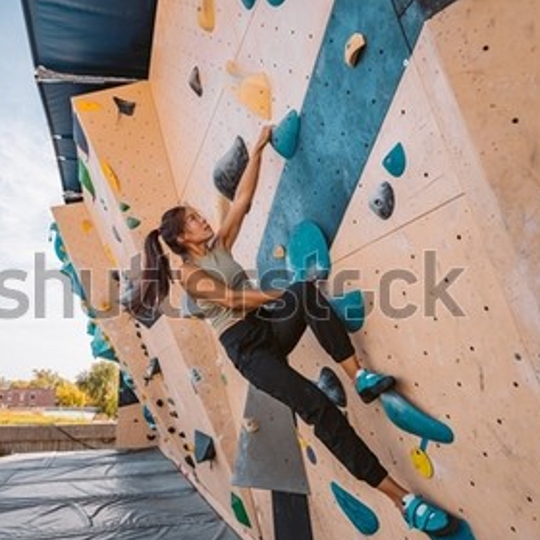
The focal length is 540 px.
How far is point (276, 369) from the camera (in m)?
2.01
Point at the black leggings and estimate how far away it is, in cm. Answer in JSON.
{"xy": [286, 382], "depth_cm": 197.6}
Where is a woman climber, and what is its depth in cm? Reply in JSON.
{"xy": [270, 330], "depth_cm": 210.7}
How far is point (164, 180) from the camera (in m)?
3.59
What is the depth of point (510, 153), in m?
1.19
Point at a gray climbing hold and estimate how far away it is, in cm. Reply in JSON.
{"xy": [230, 168], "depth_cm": 242.2}
